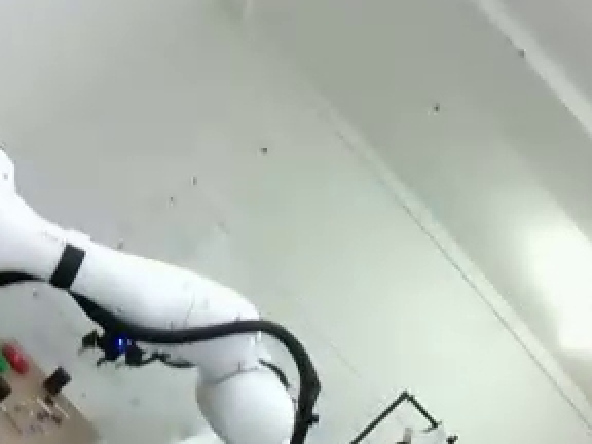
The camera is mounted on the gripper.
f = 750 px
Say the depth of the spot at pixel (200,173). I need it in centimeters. 365.3
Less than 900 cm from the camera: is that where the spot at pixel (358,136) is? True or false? true
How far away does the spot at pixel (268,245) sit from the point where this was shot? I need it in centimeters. 362.3
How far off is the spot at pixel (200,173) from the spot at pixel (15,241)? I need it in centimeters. 286.5
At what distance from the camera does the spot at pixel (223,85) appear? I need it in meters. 3.730
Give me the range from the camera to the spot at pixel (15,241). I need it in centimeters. 80.3
